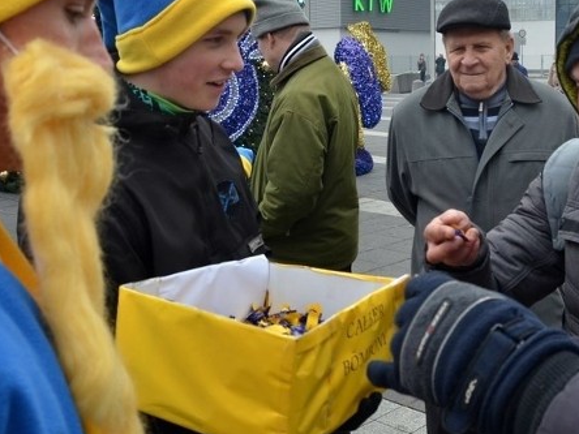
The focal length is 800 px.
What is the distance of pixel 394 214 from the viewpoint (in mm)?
9368

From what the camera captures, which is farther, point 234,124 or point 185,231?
point 234,124

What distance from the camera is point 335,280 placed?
2.16m

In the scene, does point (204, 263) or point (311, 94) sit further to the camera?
point (311, 94)

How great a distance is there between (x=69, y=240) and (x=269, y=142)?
2915 mm

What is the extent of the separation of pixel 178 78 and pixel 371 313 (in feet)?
2.93

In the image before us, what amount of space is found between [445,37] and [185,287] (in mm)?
2004

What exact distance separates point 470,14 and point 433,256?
1.76 m

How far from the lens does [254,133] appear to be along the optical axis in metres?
6.08

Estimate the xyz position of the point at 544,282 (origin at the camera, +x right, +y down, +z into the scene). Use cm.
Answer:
(74, 19, 229)

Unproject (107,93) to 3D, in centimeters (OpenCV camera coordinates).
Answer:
(-25, -17, 111)

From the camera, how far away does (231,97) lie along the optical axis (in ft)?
18.6

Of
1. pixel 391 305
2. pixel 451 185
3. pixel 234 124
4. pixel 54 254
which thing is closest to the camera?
pixel 54 254

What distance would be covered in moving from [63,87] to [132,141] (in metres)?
1.12

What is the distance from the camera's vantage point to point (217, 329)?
1700mm

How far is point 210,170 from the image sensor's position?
2306 mm

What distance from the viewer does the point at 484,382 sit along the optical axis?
117 centimetres

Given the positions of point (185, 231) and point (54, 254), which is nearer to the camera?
point (54, 254)

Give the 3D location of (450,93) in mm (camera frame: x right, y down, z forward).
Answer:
(702, -540, 3440)

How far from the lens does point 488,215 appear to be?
10.6 feet

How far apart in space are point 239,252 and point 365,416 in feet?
1.91

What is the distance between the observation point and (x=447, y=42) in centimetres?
344

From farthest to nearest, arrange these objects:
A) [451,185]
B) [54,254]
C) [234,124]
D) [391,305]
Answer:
[234,124] > [451,185] > [391,305] > [54,254]
